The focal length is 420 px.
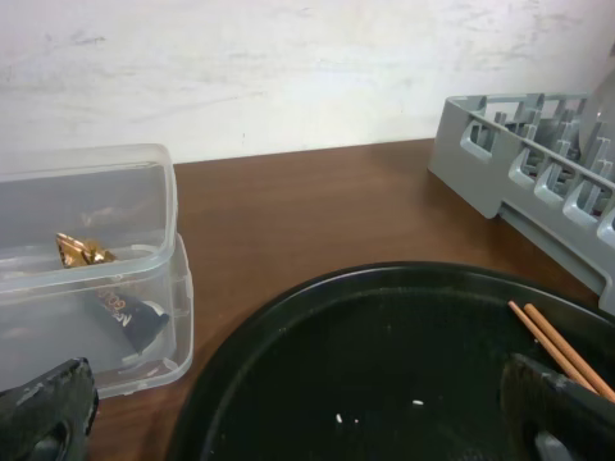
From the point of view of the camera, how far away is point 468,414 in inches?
10.97

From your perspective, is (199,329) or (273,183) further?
(273,183)

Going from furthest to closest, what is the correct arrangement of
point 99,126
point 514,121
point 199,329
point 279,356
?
point 514,121
point 99,126
point 199,329
point 279,356

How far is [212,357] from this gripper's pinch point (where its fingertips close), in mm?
208

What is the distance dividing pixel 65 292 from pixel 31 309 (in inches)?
0.92

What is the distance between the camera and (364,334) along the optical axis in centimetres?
33.4

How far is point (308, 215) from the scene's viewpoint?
495 mm

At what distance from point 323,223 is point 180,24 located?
0.309 meters

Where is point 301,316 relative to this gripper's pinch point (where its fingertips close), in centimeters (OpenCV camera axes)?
(-0.2, 3.7, 24.6)

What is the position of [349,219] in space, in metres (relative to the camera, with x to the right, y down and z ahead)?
(0.049, -0.013, 0.493)

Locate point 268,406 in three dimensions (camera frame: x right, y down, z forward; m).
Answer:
(-0.026, 0.117, 0.274)

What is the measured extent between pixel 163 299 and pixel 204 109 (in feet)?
1.265

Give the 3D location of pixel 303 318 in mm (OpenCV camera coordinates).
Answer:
(-4, 72, 341)

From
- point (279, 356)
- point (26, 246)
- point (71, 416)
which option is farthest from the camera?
point (26, 246)

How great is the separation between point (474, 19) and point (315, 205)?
408 mm

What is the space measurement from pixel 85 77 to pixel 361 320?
1.473 feet

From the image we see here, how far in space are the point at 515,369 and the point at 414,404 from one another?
214 mm

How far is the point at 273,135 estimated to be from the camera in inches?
24.88

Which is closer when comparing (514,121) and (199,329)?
(199,329)

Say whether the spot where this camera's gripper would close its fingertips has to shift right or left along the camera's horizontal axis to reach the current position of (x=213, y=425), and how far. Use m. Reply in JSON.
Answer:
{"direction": "left", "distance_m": 0.056}

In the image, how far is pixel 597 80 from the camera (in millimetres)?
790

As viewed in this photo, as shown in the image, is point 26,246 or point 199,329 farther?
point 26,246

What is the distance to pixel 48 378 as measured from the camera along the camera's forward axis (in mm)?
79

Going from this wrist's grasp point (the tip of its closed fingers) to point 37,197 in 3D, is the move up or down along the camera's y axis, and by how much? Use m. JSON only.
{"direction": "up", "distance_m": 0.065}

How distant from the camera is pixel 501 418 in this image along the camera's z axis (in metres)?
0.276

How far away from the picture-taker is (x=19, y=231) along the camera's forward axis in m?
0.393

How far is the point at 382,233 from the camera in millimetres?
469
